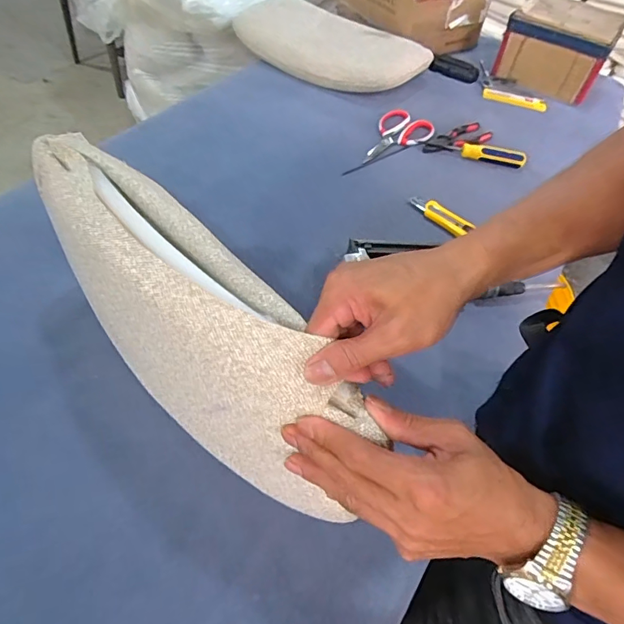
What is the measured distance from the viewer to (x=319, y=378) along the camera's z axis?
286 millimetres

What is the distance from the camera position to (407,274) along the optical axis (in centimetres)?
27.6

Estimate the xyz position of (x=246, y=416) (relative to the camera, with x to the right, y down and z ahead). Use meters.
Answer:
(-0.048, 0.076, 0.332)

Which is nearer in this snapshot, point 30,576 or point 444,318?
point 444,318

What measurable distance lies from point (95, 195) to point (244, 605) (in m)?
0.371

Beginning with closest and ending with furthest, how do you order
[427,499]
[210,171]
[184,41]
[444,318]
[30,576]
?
[427,499] < [444,318] < [30,576] < [210,171] < [184,41]

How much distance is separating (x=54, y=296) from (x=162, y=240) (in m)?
0.292

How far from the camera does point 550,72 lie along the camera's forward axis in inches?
38.76

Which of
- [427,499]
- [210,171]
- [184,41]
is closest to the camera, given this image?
[427,499]

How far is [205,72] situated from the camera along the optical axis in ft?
5.585

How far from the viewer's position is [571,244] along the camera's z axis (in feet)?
0.979

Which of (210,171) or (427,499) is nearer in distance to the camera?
(427,499)

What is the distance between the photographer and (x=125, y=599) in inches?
15.28

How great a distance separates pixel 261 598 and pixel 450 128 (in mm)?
858

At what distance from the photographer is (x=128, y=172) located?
0.407 m

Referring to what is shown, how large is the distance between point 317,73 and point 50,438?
0.831 meters

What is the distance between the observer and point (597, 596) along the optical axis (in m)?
0.251

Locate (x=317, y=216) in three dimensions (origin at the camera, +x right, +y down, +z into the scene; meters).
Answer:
(0.009, -0.153, 0.733)

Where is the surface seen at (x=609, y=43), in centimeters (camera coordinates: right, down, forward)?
(60.9, -55.0, 93.5)

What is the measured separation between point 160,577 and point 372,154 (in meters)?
0.708

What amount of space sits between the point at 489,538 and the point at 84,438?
40.0 centimetres

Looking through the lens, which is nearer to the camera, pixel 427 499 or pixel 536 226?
pixel 427 499

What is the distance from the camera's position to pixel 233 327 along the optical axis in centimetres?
30.2
